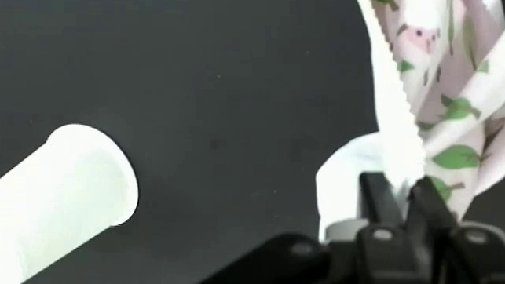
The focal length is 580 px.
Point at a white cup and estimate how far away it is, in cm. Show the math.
Location: (64, 194)
Endpoints: (15, 166), (67, 253)
Size in the image = sqrt((67 - 15)**2 + (253 - 166)**2) = 101 px
Physical size ~ 7.1 cm
Distance from the camera = focal length * physical size / size in the image = 580 * 7.1 / 101 = 40.8 cm
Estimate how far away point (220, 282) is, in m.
0.11
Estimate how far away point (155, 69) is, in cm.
39.5
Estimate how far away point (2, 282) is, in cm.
37.5
